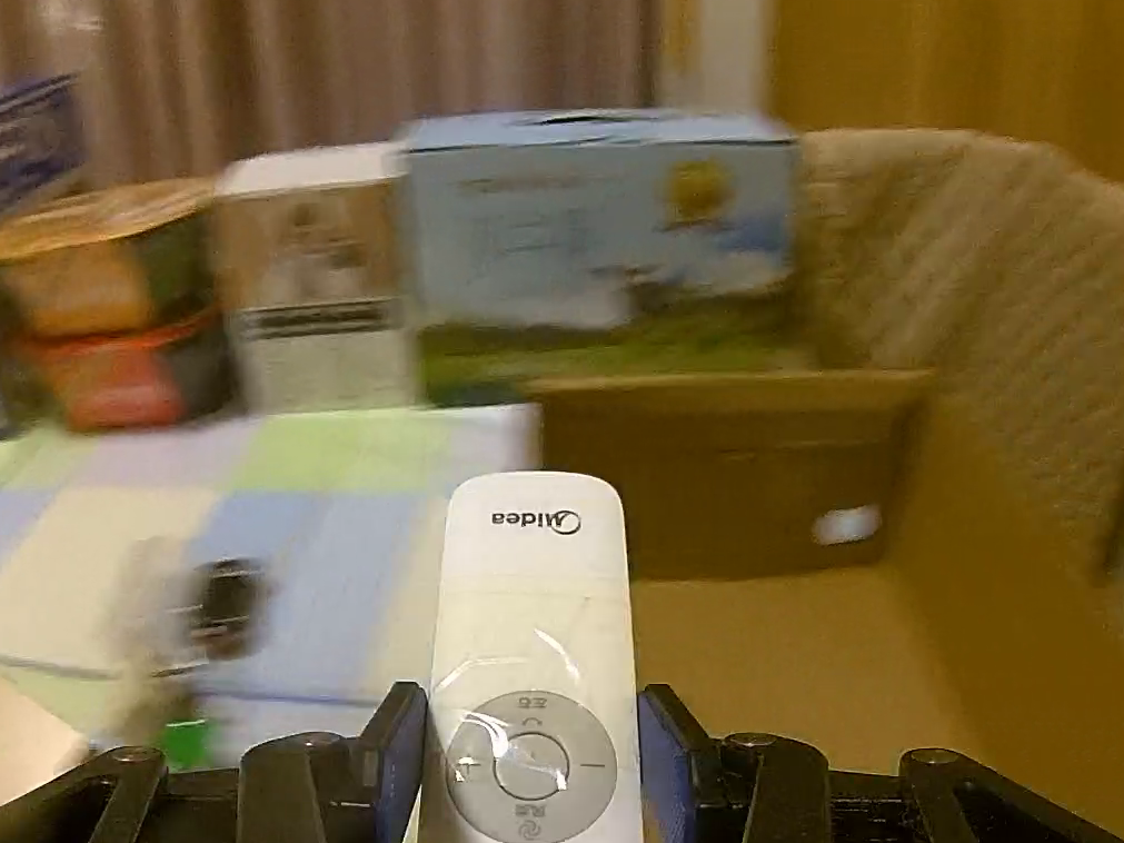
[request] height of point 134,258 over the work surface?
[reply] 15.1 centimetres
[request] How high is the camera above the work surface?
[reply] 32.3 centimetres
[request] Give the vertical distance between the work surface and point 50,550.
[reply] 0.0 centimetres
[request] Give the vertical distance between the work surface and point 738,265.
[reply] 11.2 centimetres
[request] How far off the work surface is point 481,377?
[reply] 2.7 centimetres
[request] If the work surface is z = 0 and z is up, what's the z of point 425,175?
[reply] 18.3 centimetres
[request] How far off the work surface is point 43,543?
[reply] 0.0 centimetres
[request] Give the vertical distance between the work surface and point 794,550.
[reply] 2.6 centimetres
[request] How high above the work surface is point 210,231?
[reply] 14.9 centimetres
